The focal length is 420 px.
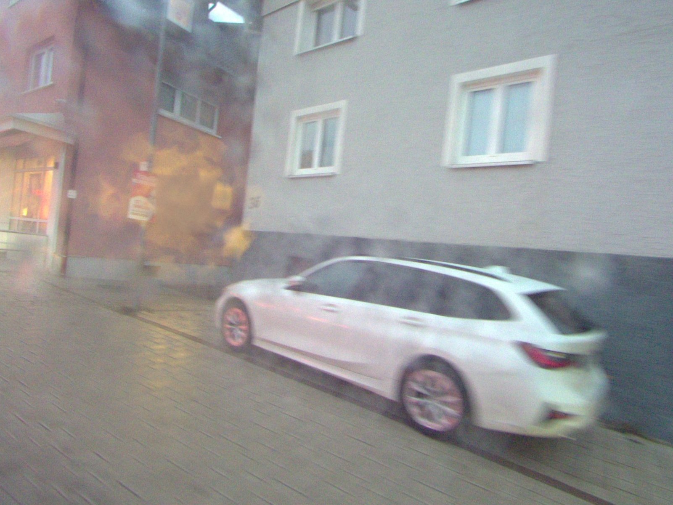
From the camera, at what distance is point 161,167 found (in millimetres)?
12773

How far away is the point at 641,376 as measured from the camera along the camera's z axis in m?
4.35

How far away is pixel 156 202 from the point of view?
25.0 ft

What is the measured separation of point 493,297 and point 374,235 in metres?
3.33

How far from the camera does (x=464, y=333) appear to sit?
3.44 metres

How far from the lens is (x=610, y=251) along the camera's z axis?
468cm

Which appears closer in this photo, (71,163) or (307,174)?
(307,174)

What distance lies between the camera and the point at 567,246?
16.2ft

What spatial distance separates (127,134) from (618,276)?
12.1 metres

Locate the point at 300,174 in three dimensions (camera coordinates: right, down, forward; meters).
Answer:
(-0.71, -1.44, 8.09)

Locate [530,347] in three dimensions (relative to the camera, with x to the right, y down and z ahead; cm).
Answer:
(148, 70, 317)

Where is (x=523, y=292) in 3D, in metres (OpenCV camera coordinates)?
(1.53, 0.32, 3.42)

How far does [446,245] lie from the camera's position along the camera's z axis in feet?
19.4

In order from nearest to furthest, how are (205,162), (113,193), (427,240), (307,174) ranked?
(427,240), (307,174), (113,193), (205,162)

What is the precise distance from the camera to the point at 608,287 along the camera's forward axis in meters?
4.60

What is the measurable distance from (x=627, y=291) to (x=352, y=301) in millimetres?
2972

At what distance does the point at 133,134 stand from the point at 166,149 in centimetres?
106

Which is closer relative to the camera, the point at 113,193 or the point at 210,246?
the point at 113,193

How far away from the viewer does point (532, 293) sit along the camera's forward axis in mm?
3417

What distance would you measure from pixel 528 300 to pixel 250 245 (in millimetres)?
6285

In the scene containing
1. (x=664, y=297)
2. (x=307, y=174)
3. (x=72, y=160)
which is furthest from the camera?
(x=72, y=160)

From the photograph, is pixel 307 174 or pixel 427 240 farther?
pixel 307 174

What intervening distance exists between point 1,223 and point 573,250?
14538 mm
